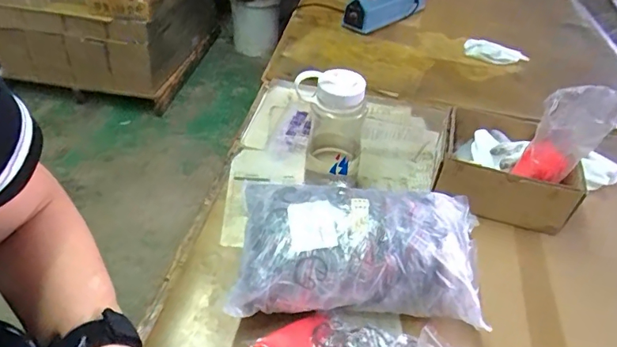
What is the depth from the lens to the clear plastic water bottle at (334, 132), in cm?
67.5
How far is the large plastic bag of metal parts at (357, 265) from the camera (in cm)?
56.9
